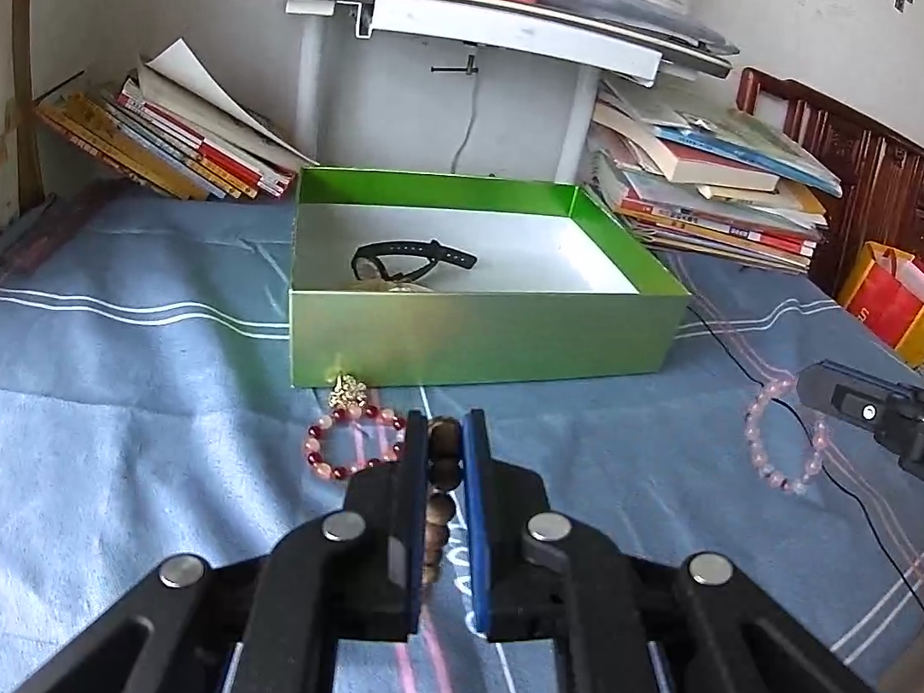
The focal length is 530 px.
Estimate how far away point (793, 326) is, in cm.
45.8
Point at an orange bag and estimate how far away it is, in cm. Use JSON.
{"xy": [889, 291], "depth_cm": 70.8}
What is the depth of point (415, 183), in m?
0.473
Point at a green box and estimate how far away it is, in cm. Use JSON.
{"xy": [528, 229], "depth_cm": 51.6}
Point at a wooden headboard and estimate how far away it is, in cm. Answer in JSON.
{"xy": [879, 195], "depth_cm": 89.9}
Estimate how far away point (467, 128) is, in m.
0.700
